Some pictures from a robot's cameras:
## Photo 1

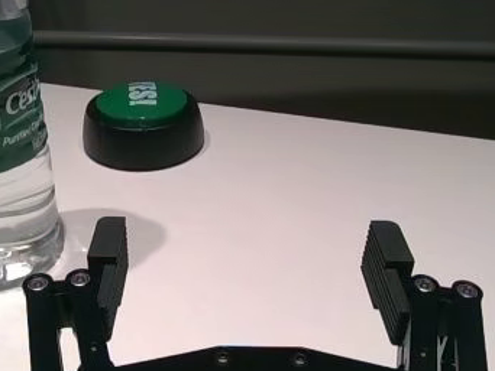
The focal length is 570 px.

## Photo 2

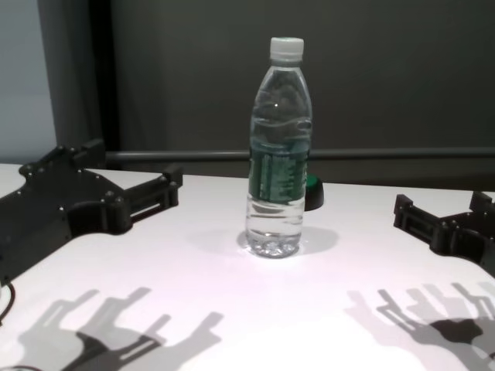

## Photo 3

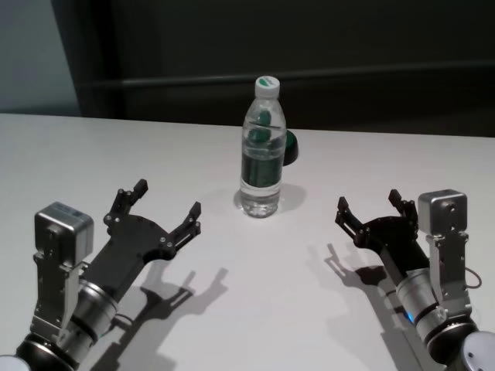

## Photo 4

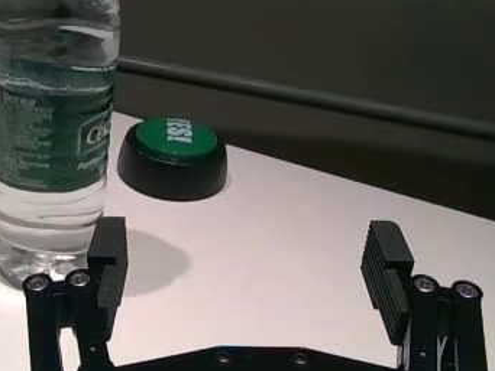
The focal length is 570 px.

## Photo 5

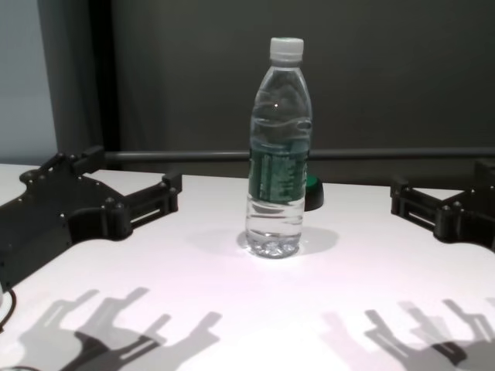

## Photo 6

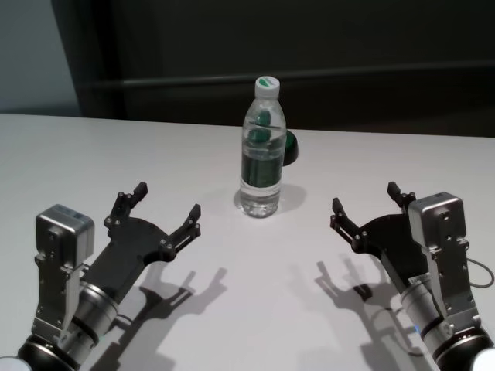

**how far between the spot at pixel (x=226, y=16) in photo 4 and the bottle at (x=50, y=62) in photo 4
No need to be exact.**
720 mm.

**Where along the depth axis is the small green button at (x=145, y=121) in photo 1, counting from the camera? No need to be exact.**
365 mm.

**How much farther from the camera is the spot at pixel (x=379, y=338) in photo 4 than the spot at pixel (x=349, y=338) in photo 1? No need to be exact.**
53 mm.

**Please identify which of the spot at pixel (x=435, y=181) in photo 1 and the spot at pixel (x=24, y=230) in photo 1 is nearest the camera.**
The spot at pixel (x=24, y=230) in photo 1.

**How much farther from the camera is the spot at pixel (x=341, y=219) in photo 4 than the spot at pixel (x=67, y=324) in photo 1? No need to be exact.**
274 mm.

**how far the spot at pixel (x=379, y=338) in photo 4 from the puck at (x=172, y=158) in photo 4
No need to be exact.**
179 mm.

